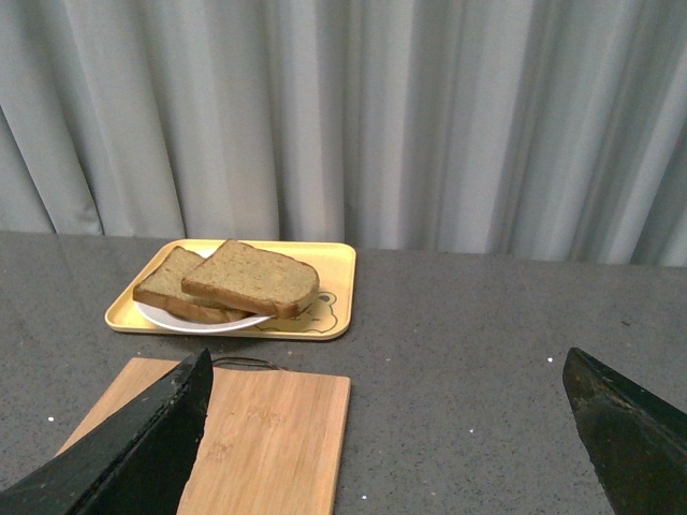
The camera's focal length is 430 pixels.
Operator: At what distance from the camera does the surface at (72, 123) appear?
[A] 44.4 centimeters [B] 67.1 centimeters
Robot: [B]
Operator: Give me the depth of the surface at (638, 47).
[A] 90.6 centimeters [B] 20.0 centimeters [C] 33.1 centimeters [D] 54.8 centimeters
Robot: [D]
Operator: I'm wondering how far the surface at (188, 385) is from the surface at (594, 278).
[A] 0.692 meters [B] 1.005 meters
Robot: [A]
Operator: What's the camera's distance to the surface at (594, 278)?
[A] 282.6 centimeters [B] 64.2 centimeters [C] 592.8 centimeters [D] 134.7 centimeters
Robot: [B]
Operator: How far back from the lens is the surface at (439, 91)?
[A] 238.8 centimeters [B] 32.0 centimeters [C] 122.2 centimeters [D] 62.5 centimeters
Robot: [D]
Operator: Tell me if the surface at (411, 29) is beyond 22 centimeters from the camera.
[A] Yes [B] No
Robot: [A]
